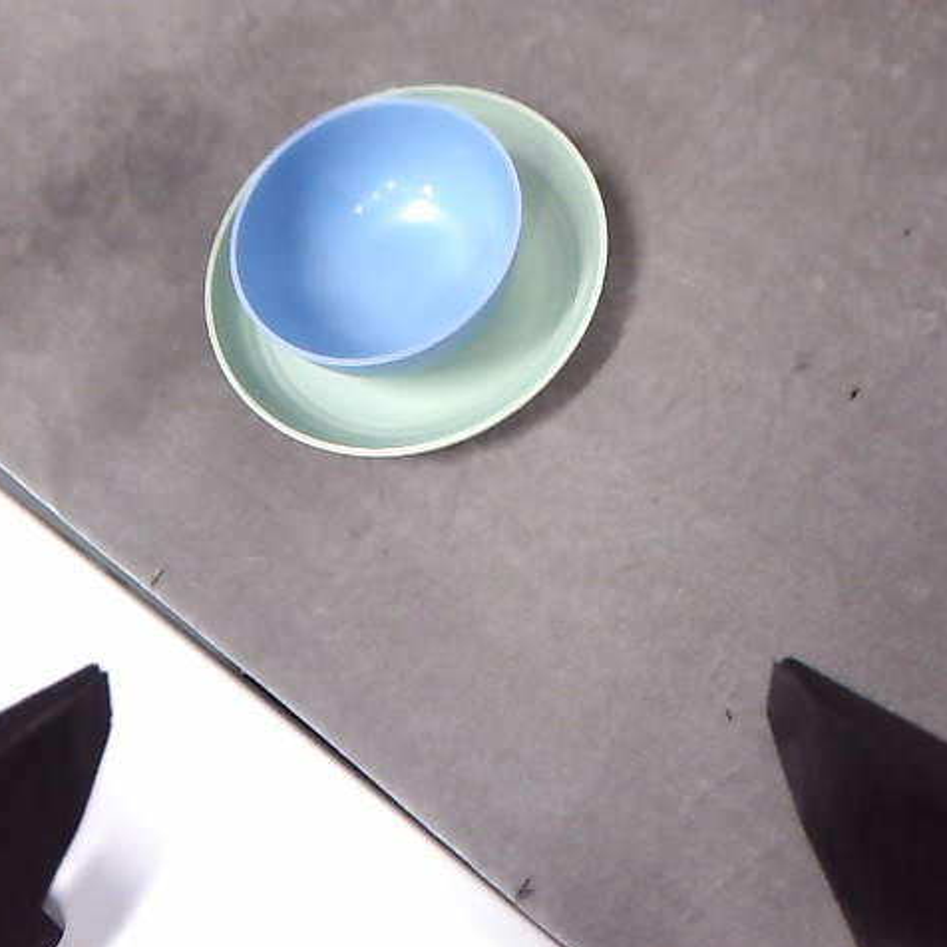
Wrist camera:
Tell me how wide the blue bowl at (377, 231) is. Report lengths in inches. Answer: 4.8 inches
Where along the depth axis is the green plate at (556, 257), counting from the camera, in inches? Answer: 17.0 inches
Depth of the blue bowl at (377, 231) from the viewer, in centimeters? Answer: 45.0 centimeters
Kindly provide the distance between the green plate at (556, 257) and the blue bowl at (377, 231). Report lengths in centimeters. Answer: 9.1 centimeters
